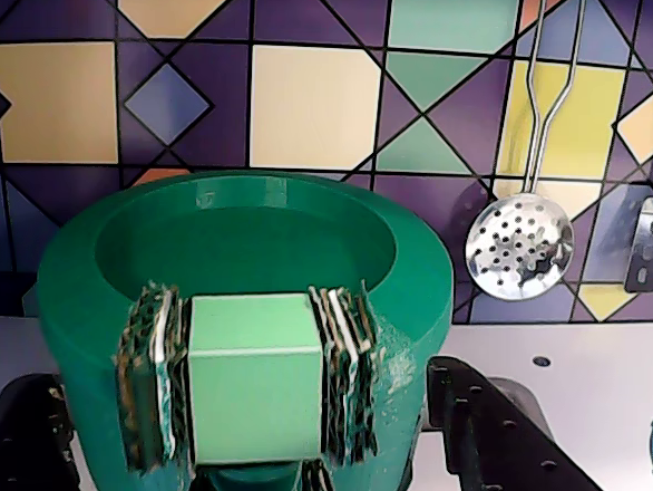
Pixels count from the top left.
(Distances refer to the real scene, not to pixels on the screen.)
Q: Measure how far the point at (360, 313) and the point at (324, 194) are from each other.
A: ~118 mm.
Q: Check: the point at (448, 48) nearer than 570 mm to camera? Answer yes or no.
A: Yes.
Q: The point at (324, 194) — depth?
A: ~246 mm.
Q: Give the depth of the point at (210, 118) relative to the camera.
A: ~317 mm.
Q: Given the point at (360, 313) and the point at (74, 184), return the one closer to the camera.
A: The point at (360, 313).
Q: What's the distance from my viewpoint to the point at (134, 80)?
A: ~307 mm.
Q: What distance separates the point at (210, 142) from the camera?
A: ~322 mm.
